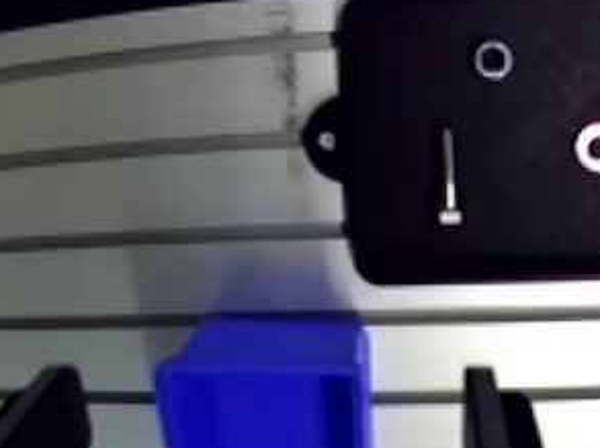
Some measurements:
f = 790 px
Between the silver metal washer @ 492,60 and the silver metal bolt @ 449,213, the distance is 80 mm.
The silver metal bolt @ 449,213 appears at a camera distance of 387 mm.
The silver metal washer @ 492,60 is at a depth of 374 mm.
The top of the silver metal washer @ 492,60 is 16 mm above the work surface.
